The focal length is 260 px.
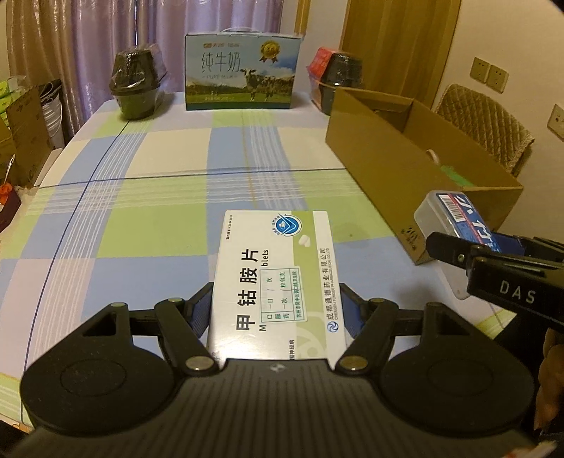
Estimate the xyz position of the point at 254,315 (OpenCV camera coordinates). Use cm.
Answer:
(-1.2, 4.5, 12.5)

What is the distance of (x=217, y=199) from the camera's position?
0.369 m

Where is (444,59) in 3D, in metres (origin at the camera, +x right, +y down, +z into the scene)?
(0.671, -0.664, 0.746)

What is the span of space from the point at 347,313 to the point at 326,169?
14.44 inches

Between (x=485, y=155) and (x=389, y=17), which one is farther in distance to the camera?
(x=389, y=17)

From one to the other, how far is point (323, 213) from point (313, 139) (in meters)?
0.407

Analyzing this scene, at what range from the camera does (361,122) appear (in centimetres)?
38.9

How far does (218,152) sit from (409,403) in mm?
469

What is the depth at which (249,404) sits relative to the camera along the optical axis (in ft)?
0.154

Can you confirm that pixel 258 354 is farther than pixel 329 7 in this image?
No

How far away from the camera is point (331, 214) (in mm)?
371

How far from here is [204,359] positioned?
62 millimetres

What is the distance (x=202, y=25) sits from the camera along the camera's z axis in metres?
1.106

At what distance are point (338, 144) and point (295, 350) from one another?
0.431m

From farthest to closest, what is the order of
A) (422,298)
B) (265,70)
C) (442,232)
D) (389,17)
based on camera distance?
(389,17) > (265,70) > (422,298) > (442,232)

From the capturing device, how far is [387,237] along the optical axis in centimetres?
34.9

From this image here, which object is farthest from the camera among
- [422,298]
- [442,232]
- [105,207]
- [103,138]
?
[103,138]

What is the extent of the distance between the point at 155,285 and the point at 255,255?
16.6cm

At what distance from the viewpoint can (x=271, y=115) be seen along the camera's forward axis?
607mm

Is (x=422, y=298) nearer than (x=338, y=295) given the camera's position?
No

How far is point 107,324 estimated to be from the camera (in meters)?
0.076

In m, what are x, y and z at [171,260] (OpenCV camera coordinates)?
(-0.121, 0.041, 0.282)

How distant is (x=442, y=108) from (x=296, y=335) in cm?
104.1
